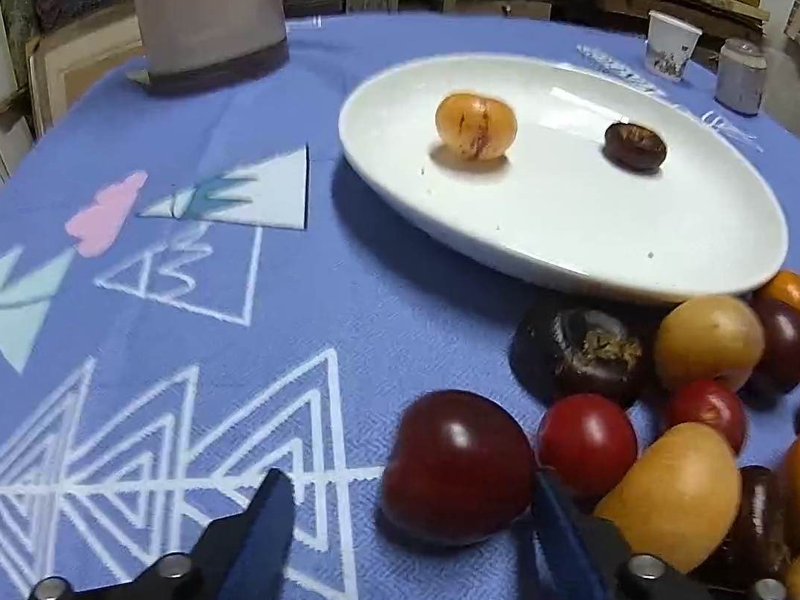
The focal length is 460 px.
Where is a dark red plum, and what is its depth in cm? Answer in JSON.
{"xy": [460, 466], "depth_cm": 10.2}
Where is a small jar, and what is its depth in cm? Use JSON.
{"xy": [740, 74], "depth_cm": 36.0}
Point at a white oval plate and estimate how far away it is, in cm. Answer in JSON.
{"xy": [560, 225], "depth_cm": 20.2}
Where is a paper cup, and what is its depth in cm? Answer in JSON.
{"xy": [671, 43], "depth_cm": 39.4}
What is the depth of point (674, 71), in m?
0.42
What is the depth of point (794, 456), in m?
0.11
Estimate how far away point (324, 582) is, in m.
0.11
